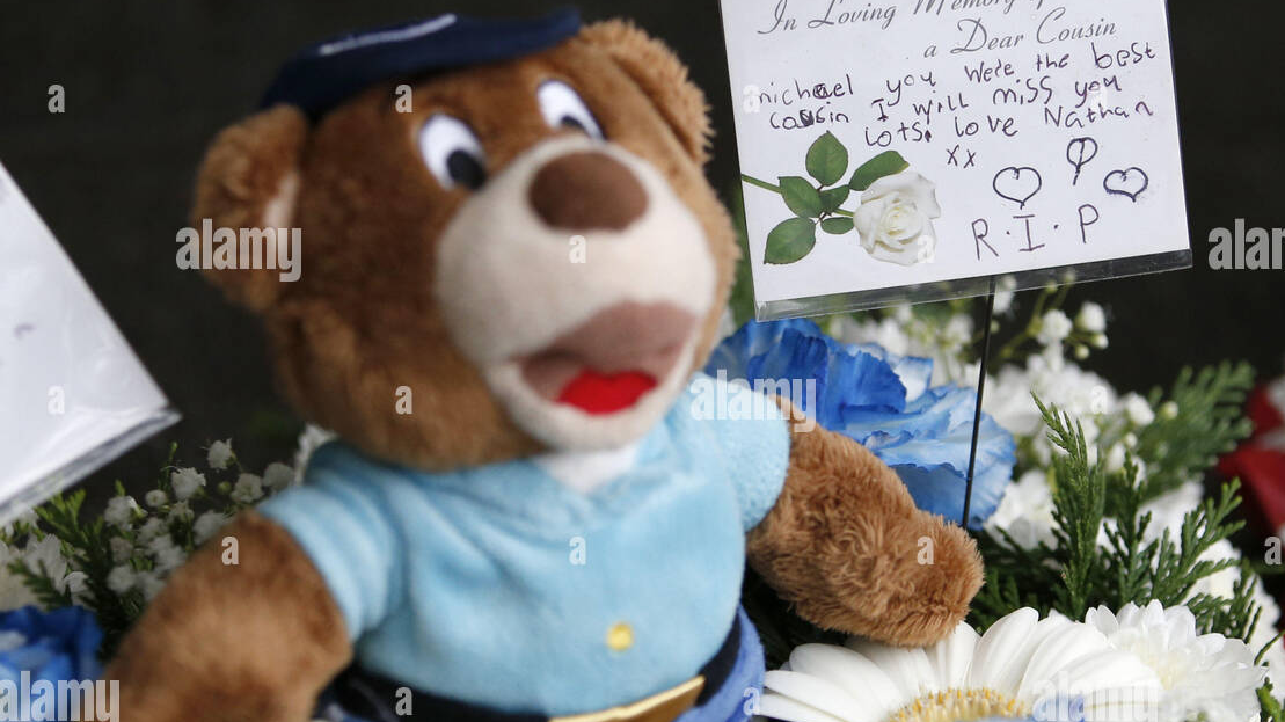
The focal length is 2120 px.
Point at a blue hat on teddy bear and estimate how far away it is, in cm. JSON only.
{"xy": [407, 53], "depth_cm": 43.4}
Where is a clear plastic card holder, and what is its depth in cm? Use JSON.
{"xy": [953, 110], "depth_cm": 53.6}
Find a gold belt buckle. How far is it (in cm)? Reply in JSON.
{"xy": [622, 721], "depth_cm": 46.2}
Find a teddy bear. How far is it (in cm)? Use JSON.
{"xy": [505, 464], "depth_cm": 44.9}
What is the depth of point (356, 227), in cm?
43.0
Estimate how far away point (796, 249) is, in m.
0.536
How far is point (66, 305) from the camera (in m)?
0.513
